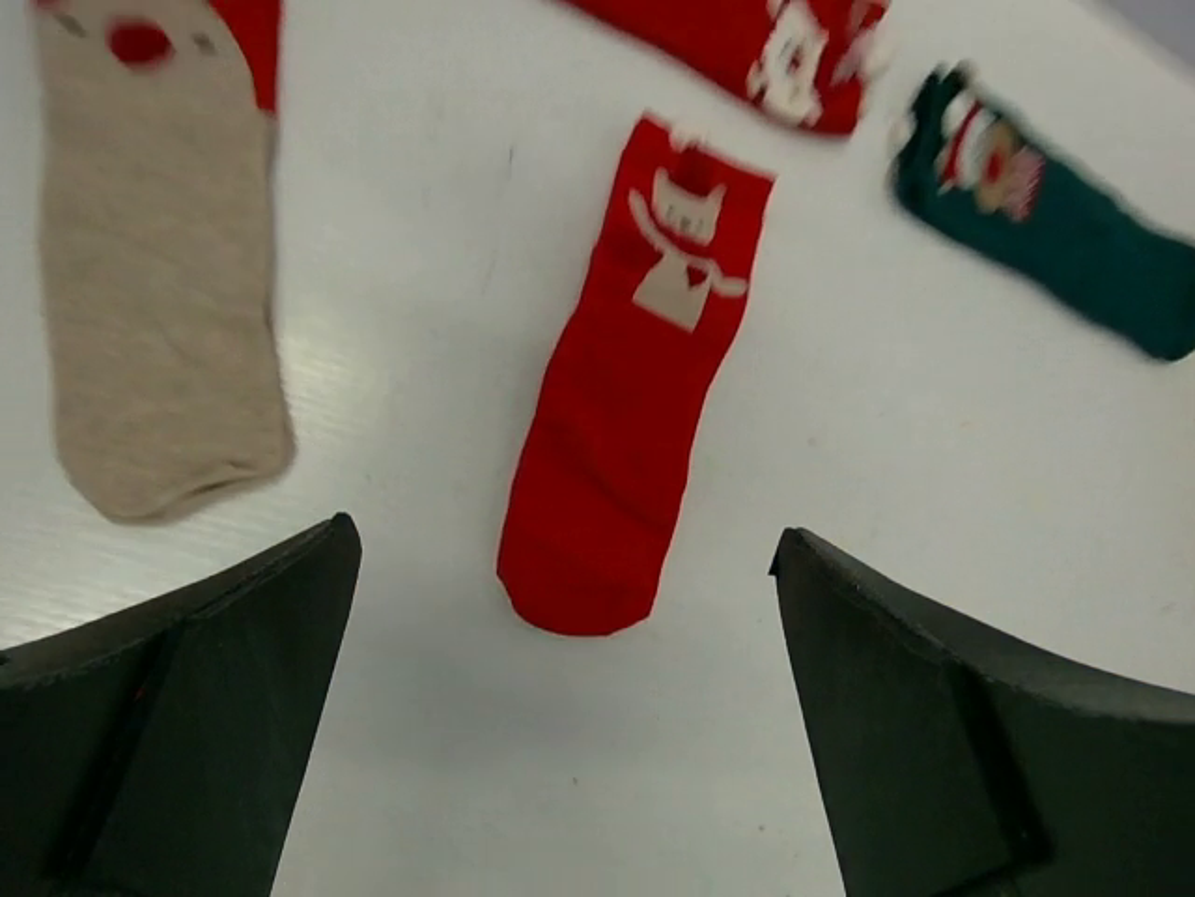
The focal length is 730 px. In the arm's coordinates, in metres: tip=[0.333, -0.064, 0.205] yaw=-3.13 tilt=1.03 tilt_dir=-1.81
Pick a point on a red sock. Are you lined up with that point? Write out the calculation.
Red sock: pixel (773, 51)
Spot straight below the gripper: (425, 530)
Error right in the picture ~ 0.160 m
Error up in the picture ~ 0.242 m
Picture right, in the arm's axes = (cos(yaw), sin(yaw)) = (cos(-3.13), sin(-3.13)) = (-1.000, -0.012)
Picture up, in the arm's axes = (-sin(yaw), cos(yaw)) = (0.012, -1.000)
Move = error right * picture right + error up * picture up = 0.160 * (-1.000, -0.012) + 0.242 * (0.012, -1.000) = (-0.157, -0.244) m
Goal = tip + move = (0.333, -0.064) + (-0.157, -0.244) = (0.176, -0.308) m
Distance to move = sqrt((-0.157)**2 + (-0.244)**2) = 0.290 m
Lined up (within 0.02 m)? 0.290 >= 0.02, so no
